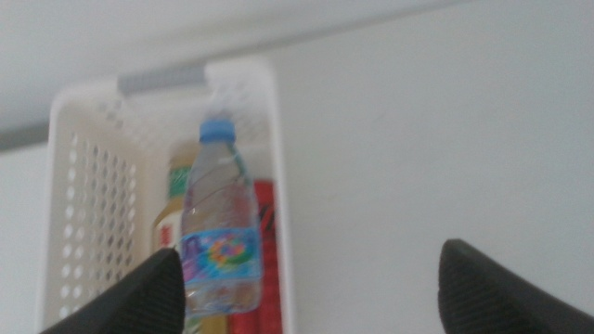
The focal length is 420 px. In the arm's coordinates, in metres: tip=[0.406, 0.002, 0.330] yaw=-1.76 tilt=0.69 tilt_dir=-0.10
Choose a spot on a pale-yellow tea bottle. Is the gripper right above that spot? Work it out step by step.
Pale-yellow tea bottle: at (174, 189)
Going straight down, the gripper lands at: (332, 291)
Gap right in the picture ≈ -0.149 m
Gap up in the picture ≈ 0.103 m
Picture right, in the arm's axes = (cos(yaw), sin(yaw)) = (cos(-1.76), sin(-1.76)) = (-0.188, -0.982)
Picture up, in the arm's axes = (-sin(yaw), cos(yaw)) = (0.982, -0.188)
Move = gap right × picture right + gap up × picture up = -0.149 × (-0.188, -0.982) + 0.103 × (0.982, -0.188) = (0.129, 0.127) m
Goal = tip + move = (0.406, 0.002) + (0.129, 0.127) = (0.535, 0.129) m
Length of the move = √(0.129² + 0.127²) = 0.181 m
Lined up (within 0.02 m)? 0.181 ≥ 0.02, so no
